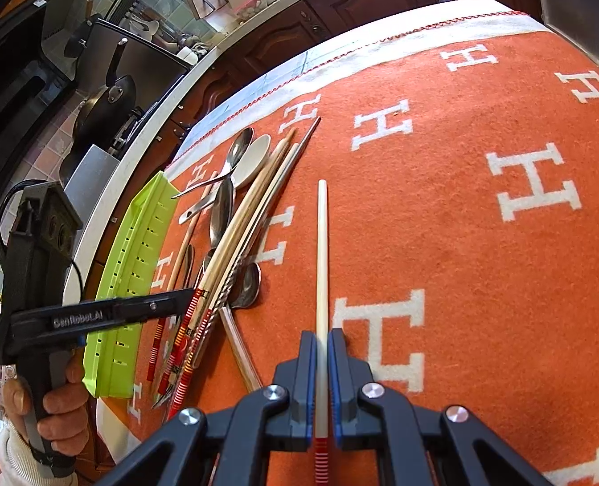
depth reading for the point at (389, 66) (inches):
8.4
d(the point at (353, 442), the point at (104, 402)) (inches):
16.4
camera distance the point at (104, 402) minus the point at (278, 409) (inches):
8.1
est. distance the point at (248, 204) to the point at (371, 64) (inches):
7.6
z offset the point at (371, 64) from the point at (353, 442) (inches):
6.8
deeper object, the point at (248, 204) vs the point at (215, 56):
point at (215, 56)
